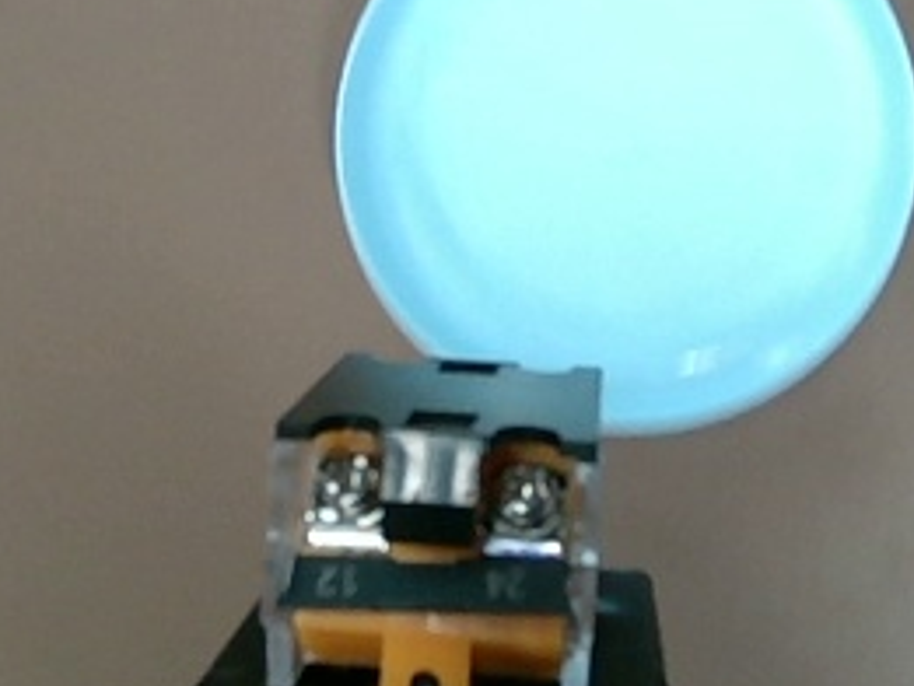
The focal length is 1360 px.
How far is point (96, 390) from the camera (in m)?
0.469
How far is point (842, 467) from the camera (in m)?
0.465
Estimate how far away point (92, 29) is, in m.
0.454
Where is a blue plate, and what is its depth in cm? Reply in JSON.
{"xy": [632, 113], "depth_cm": 44.7}
